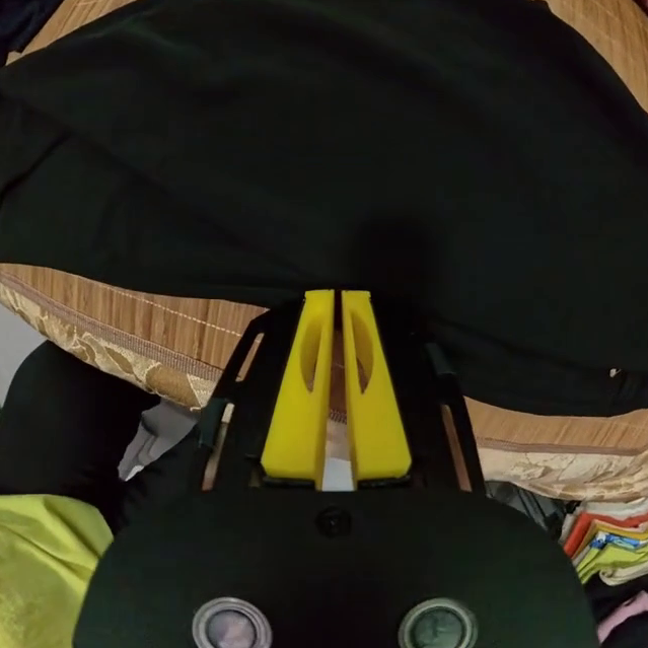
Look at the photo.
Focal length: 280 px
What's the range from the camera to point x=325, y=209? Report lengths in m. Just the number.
0.183
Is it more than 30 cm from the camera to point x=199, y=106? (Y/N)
N.
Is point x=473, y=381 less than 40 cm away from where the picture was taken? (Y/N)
Y.
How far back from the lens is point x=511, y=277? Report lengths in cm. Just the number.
18.8
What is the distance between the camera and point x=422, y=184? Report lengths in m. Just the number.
0.174
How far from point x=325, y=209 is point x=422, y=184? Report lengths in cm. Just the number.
7.1
